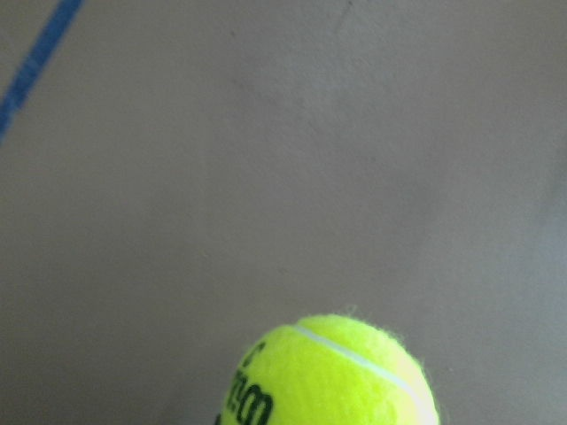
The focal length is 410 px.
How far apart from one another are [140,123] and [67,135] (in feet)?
0.116

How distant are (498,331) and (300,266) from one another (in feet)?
0.407

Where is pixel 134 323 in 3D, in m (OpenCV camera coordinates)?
(-0.075, 0.056, 0.205)

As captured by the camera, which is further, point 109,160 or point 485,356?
point 485,356

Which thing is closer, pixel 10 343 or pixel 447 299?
pixel 10 343

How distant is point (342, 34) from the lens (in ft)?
0.754

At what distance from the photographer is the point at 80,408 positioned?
199mm

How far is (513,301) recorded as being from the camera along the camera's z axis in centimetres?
24.1

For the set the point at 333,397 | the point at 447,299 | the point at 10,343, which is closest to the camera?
the point at 333,397

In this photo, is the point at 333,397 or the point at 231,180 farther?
the point at 231,180

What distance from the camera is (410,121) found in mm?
234

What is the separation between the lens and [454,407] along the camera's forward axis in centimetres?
23.2

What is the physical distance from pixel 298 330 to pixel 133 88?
0.149 m

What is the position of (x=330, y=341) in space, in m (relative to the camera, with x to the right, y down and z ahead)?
(0.015, 0.043, 0.134)

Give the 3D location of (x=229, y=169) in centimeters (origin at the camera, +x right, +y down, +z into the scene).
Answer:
(-2.9, -2.2, 21.6)

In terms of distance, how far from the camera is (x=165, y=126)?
0.211 meters

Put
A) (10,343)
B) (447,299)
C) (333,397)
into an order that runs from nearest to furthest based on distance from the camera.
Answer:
(333,397) < (10,343) < (447,299)

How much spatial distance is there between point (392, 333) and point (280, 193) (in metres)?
0.099

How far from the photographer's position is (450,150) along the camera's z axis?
0.781ft

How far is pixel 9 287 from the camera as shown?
0.644ft

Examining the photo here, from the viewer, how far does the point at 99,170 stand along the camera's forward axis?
20.5 centimetres

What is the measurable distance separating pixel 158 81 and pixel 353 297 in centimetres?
15.4

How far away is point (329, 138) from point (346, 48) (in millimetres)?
53
